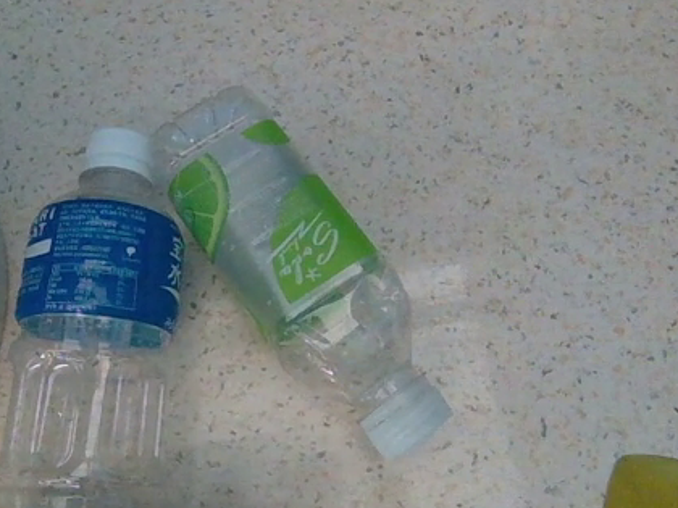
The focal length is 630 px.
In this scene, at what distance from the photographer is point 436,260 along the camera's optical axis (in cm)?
30.0

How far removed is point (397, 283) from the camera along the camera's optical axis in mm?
242

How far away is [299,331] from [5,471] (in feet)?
0.373

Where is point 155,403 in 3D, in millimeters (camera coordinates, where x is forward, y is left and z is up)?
(234, 69, -57)

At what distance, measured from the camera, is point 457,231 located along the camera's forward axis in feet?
1.001

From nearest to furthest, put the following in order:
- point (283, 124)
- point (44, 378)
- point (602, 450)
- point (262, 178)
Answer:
point (44, 378), point (262, 178), point (602, 450), point (283, 124)

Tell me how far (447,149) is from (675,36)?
0.464 ft

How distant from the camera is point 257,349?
282 mm

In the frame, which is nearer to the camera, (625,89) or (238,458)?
(238,458)

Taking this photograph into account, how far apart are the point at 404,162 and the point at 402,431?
0.452ft

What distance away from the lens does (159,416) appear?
234 mm

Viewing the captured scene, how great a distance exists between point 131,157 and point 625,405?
0.777 feet

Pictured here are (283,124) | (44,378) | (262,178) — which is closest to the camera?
(44,378)

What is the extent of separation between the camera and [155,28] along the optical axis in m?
0.338

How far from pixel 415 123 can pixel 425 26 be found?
2.38 inches

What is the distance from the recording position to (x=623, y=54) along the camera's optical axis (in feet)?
1.125

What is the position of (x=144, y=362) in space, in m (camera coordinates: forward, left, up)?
(0.235, 0.074, -0.041)

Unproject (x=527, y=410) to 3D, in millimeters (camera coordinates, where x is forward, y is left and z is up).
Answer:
(279, -80, -67)

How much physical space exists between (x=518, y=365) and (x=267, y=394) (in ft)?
0.365

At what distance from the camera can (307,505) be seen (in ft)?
0.856

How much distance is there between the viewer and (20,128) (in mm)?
315

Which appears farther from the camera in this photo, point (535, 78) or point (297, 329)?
point (535, 78)

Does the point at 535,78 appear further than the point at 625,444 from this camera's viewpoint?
Yes
